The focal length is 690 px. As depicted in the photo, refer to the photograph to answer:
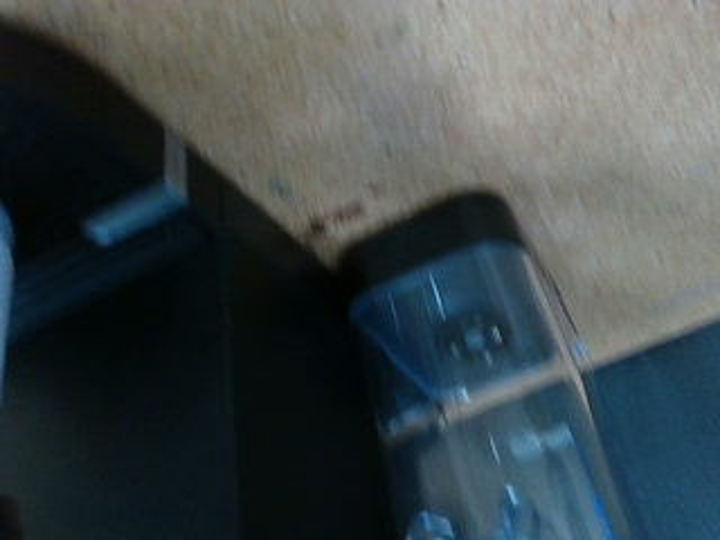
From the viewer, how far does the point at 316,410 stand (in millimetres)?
225

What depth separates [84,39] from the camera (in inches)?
7.57

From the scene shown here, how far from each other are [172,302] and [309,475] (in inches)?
2.70

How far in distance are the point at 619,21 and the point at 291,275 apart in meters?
0.140

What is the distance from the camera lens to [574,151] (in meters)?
0.266

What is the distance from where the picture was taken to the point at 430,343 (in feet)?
0.952

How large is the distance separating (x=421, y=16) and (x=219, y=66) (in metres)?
0.062

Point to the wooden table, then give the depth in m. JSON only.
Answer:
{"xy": [451, 113], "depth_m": 0.239}

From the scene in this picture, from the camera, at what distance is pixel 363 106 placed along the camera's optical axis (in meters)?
0.229

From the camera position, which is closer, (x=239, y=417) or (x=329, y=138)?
(x=239, y=417)

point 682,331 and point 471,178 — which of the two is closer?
point 471,178

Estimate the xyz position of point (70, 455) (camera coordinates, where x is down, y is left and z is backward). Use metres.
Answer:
(0.055, 0.088, -0.203)

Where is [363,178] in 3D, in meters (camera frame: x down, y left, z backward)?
(-0.034, 0.003, -0.257)

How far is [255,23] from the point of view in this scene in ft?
0.648

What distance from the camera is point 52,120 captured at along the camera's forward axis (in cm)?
17.7

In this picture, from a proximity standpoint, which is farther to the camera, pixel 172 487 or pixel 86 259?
pixel 86 259

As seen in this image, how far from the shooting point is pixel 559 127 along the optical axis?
9.99 inches

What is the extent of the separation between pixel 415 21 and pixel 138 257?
115 mm
